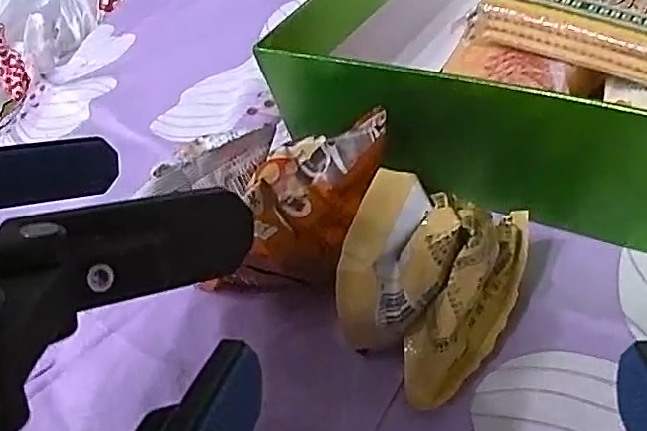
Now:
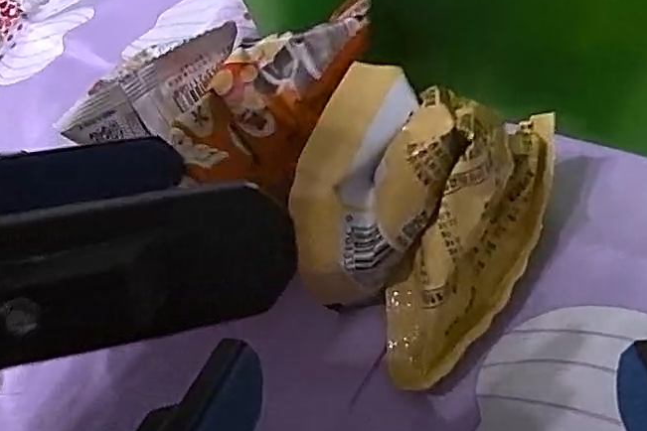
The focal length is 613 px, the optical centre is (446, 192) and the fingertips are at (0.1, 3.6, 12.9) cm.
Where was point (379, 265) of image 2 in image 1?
[403, 320]
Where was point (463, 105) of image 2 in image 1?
[464, 207]
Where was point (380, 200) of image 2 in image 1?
[404, 274]
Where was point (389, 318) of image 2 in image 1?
[406, 358]
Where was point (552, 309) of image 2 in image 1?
[524, 353]
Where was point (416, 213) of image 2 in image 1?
[432, 283]
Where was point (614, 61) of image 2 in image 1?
[575, 168]
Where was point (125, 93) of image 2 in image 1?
[186, 176]
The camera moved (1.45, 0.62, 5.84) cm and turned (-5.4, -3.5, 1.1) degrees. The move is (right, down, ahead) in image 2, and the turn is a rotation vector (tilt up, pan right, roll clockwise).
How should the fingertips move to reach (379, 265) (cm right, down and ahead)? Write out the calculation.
Same point in image 1: (403, 320)
Lens distortion: small
Corrected for the turn = (403, 320) rotated by (5.4, 3.5, -1.1) degrees = (443, 261)
Parallax in x = 443 - 379 = 64 px
Pixels from centre = 443 - 446 = -3 px
Depth = (focal length * move right - pixels from centre * move ahead) / parallax = (613 * 1.45 - (-3) * 5.84) / 64 = (888.85 - (-17.52)) / 64 = 906.37 / 64 = 14.2 cm
Right of the camera = (x - centre x) * depth / focal length = (379 - 446) * 14.2 / 613 = -1.6 cm
Down from the camera = (y - centre y) * depth / focal length = (265 - 192) * 14.2 / 613 = 1.7 cm
Offset = (right, down, depth) - fingertips = (-1.6, 1.7, 14.2) - (0.1, 3.6, 12.9) = (-1.7, -1.9, 1.3) cm
If I closed now, would that point be between the fingertips? no
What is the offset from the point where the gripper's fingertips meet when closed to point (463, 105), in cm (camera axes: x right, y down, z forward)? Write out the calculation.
Same point in image 1: (464, 207)
Lens distortion: small
Corrected for the turn = (464, 207) rotated by (5.4, 3.5, -1.1) degrees = (501, 148)
Parallax in y = 148 - 105 = 43 px
Pixels from centre = 148 - 192 = -44 px
Depth = (focal length * move down - pixels from centre * move ahead) / parallax = (613 * 0.62 - (-44) * 5.84) / 43 = (380.06 - (-256.96)) / 43 = 637.02 / 43 = 14.8 cm
Right of the camera = (x - centre x) * depth / focal length = (463 - 446) * 14.8 / 613 = 0.4 cm
Down from the camera = (y - centre y) * depth / focal length = (105 - 192) * 14.8 / 613 = -2.1 cm
Offset = (right, down, depth) - fingertips = (0.4, -2.1, 14.8) - (0.1, 3.6, 12.9) = (0.3, -5.7, 1.9) cm
If I closed now, would that point be between the fingertips? no
